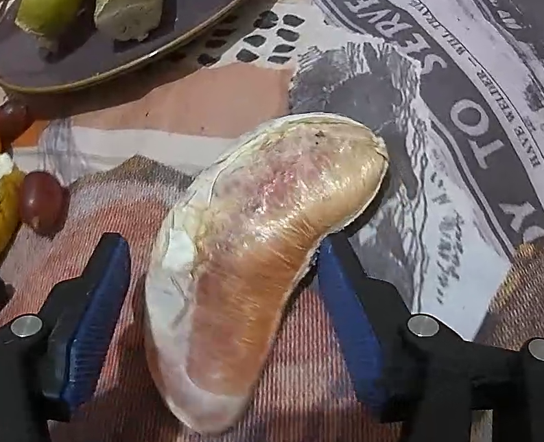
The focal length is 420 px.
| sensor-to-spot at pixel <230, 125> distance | 15.9 cm |
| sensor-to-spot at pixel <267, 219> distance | 11.7 cm |
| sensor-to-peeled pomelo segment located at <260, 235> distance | 11.5 cm |
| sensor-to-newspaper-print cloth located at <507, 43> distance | 16.2 cm |
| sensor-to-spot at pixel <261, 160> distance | 12.5 cm |
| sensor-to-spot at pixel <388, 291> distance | 9.6 cm |
